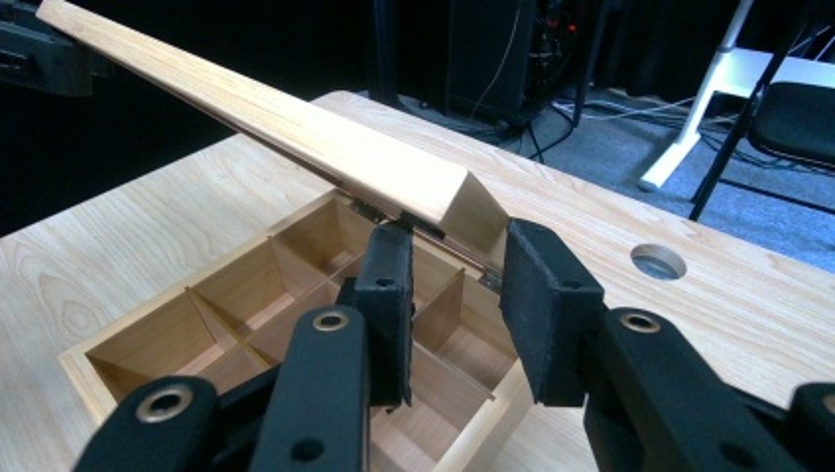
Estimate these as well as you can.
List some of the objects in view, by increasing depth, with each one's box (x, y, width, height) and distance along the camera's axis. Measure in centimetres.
1. wooden compartment box: [61, 193, 471, 277]; 34.6 cm
2. black chair: [689, 0, 146, 220]; 96.1 cm

